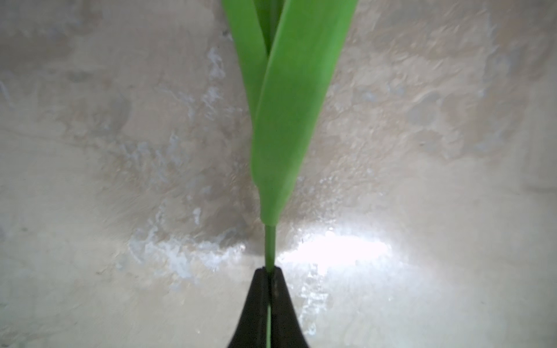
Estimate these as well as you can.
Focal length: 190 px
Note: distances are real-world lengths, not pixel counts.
[request] Work out how far point 87,83 is from point 322,235.
[reply] About 133 millimeters, straight-line.
[request] How far off is point 353,230 from whoever took this picture?
[reply] Close to 101 millimeters.
[request] Which is farther out, point 208,288 or point 227,87?
[reply] Point 208,288, it's more distant.
